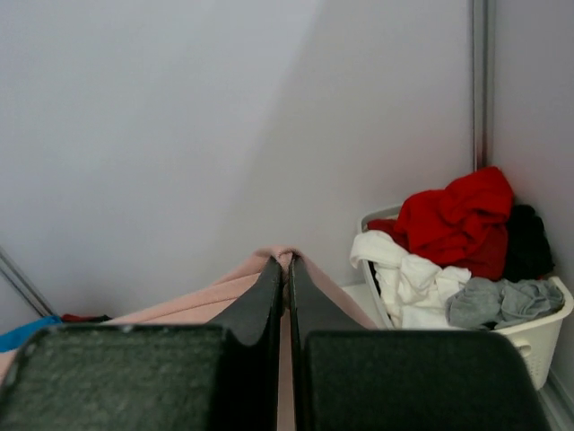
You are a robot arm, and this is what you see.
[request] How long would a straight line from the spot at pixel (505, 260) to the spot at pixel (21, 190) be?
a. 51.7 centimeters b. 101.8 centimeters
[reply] b. 101.8 centimeters
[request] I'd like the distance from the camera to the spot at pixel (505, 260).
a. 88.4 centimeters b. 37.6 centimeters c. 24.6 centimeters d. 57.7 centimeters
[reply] d. 57.7 centimeters
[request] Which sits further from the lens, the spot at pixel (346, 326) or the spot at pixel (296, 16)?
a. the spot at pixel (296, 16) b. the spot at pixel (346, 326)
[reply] a. the spot at pixel (296, 16)
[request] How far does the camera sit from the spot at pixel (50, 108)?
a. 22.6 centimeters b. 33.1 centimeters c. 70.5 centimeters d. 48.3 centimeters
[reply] c. 70.5 centimeters
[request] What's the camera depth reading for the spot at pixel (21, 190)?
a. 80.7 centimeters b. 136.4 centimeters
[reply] a. 80.7 centimeters
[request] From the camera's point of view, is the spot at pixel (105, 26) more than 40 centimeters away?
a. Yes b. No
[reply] a. Yes
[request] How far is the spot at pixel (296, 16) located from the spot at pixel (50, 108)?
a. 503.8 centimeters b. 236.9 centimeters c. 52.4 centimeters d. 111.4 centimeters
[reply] c. 52.4 centimeters
